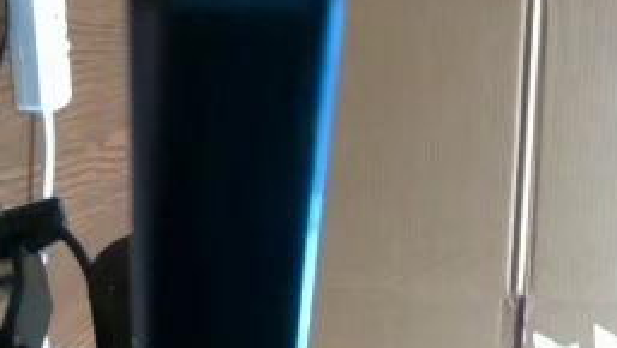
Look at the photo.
> Checking: how far is the phone at (234,118) from my camera right now?
A: 0.05m B: 0.09m C: 0.16m D: 0.02m
A
> how far away is point (90,236) from the camera in this shot
A: 1.44m B: 0.72m C: 0.36m
B
> Checking: how far is the phone at (234,118) from point (73,337)?
A: 0.68m B: 1.37m
A
> Guess how far point (471,138) is from the lens.
A: 2.01m B: 0.99m C: 4.05m
B
> How far off is point (471,138) from point (445,260)?
A: 0.16m B: 0.27m
A
> Point (73,337) and point (454,32): which of them is farther from the lens?
A: point (73,337) B: point (454,32)
B
> What's the camera depth reading for point (70,318)?
A: 0.99m B: 0.44m C: 0.66m
C
